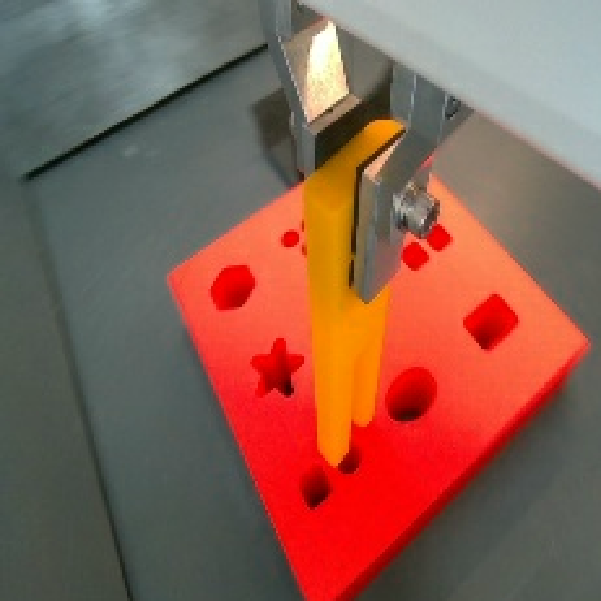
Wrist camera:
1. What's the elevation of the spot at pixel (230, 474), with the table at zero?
Approximately 0.0 cm
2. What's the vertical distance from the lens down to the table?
Approximately 29.9 cm
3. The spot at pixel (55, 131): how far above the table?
Approximately 1.9 cm
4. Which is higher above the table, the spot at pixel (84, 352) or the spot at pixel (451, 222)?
The spot at pixel (451, 222)
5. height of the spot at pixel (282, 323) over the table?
Approximately 4.9 cm
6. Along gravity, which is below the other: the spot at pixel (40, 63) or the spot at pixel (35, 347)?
The spot at pixel (35, 347)
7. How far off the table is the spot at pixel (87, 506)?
Approximately 1.8 cm
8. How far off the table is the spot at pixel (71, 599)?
Approximately 3.4 cm
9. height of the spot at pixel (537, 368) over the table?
Approximately 5.0 cm
